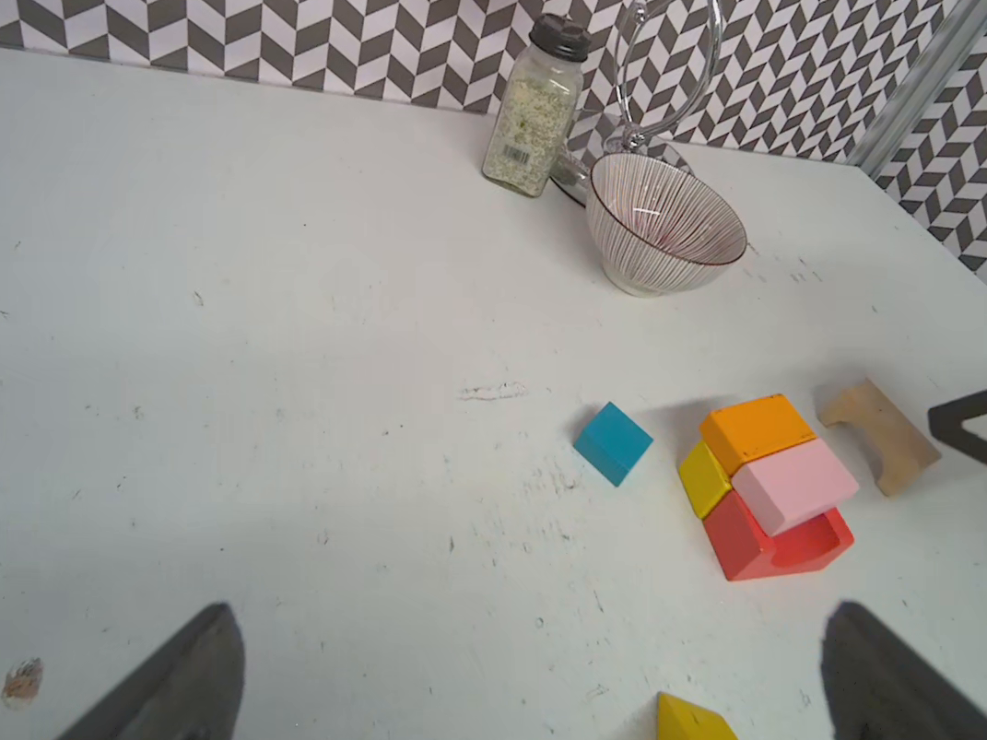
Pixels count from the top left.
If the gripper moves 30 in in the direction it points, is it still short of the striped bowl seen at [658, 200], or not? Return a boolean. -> false
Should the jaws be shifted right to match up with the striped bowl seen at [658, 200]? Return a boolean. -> true
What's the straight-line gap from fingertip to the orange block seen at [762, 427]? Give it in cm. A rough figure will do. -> 26 cm
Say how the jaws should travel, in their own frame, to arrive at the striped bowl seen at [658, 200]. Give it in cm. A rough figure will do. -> 11 cm right, 7 cm down, 38 cm forward
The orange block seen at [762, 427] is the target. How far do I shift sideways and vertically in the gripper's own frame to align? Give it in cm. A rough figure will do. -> 12 cm right, 12 cm down
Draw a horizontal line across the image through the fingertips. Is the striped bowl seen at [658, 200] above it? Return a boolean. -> true
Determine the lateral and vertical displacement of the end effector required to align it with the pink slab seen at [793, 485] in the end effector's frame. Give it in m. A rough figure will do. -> 0.13 m right, 0.12 m down
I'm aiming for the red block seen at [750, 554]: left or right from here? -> right
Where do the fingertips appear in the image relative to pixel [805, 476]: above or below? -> below
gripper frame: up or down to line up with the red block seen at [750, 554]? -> down
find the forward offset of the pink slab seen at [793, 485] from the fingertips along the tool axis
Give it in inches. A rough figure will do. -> 6 in
